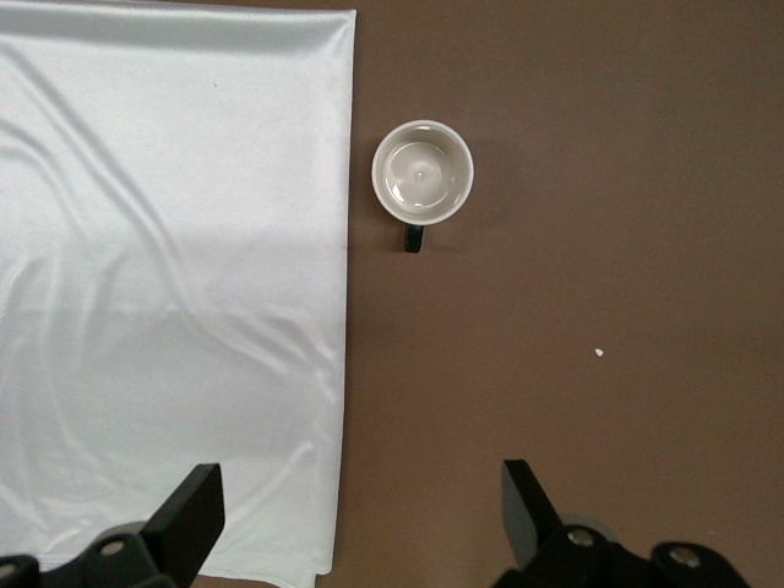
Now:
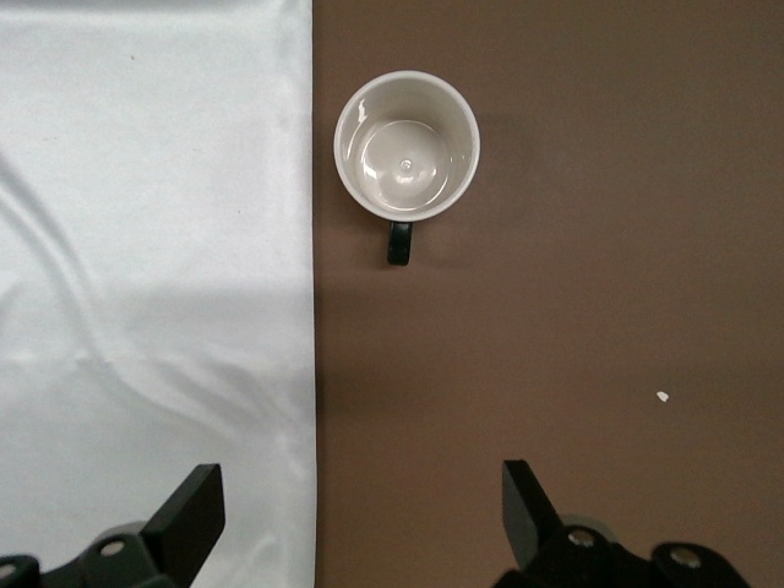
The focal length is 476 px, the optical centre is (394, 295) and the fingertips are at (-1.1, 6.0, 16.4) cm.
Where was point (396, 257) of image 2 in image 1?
[411, 248]
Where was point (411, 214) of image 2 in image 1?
[423, 218]
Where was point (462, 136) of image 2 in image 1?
[460, 165]
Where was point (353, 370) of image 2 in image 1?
[374, 323]
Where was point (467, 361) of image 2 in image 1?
[459, 322]
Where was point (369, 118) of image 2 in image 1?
[394, 143]
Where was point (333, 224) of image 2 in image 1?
[363, 217]
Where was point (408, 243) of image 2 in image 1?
[420, 238]
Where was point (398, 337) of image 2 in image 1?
[409, 302]
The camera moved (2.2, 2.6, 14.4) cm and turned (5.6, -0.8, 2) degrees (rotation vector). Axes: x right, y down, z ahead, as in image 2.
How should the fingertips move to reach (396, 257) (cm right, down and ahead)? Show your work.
Match in image 1: (411, 248)
Lens distortion: small
With the camera's turn undone = (411, 248) rotated by (-5.6, 0.8, -2) degrees = (417, 294)
Disparity in y = 294 - 257 = 37 px
Pixels from centre = 294 - 295 = -1 px
Depth = (focal length × move down - pixels from centre × move ahead) / disparity = (476 × 2.6 - (-1) × 14.4) / 37 = (1237.6 - (-14.4)) / 37 = 1252 / 37 = 33.8 cm
Right of the camera = (x - centre x) × depth / focal length = (396 - 394) × 33.8 / 476 = 0.1 cm
Down from the camera = (y - centre y) × depth / focal length = (257 - 295) × 33.8 / 476 = -2.7 cm
Offset = (right, down, depth) - fingertips = (0.1, -2.7, 33.8) - (-1.1, 6.0, 16.4) = (1.2, -8.7, 17.4) cm
Between the fingers? no
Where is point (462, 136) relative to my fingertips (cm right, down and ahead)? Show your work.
Match in image 1: (460, 165)
Lens distortion: small
With the camera's turn undone = (460, 165) rotated by (-5.6, 0.8, -2) degrees = (462, 211)
Disparity in y = 211 - 136 = 75 px
Pixels from centre = 211 - 295 = -84 px
Depth = (focal length × move down - pixels from centre × move ahead) / disparity = (476 × 2.6 - (-84) × 14.4) / 75 = (1237.6 - (-1209.6)) / 75 = 2447.2 / 75 = 32.6 cm
Right of the camera = (x - centre x) × depth / focal length = (462 - 394) × 32.6 / 476 = 4.7 cm
Down from the camera = (y - centre y) × depth / focal length = (136 - 295) × 32.6 / 476 = -10.9 cm
Offset = (right, down, depth) - fingertips = (4.7, -10.9, 32.6) - (-1.1, 6.0, 16.4) = (5.8, -16.9, 16.2) cm
Between the fingers? no
